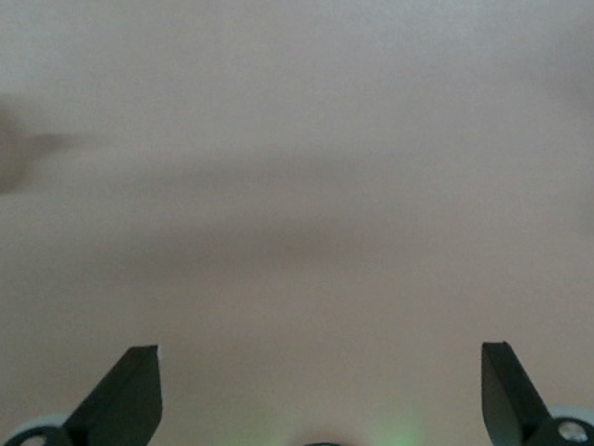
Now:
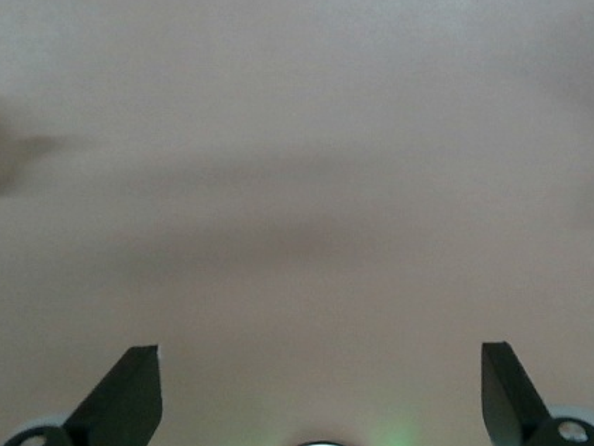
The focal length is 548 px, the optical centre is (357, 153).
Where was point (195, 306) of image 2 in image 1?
[201, 306]
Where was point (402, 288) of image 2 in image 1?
[408, 291]
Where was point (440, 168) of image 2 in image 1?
[448, 172]
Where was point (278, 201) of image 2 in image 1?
[286, 202]
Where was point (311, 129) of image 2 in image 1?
[320, 130]
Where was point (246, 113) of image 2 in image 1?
[255, 114]
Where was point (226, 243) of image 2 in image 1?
[233, 243]
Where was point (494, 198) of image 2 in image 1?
[501, 202]
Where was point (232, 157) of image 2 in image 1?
[241, 157]
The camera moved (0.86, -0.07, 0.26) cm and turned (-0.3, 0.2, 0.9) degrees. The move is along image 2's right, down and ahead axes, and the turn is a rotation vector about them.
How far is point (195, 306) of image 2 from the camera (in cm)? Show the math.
Match in image 1: (201, 306)
Lens distortion: small
With the camera's turn undone = (201, 306) rotated by (0.3, -0.2, -0.9) degrees = (202, 306)
Disparity in x = 202 - 195 = 7 px, too small to triangulate
Depth ≈ 70.0 cm
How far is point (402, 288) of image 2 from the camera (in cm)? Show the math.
Match in image 1: (408, 291)
Lens distortion: small
With the camera's turn undone = (408, 291) rotated by (0.3, -0.2, -0.9) degrees = (408, 287)
Disparity in x = 408 - 402 = 6 px, too small to triangulate
Depth ≈ 69.9 cm
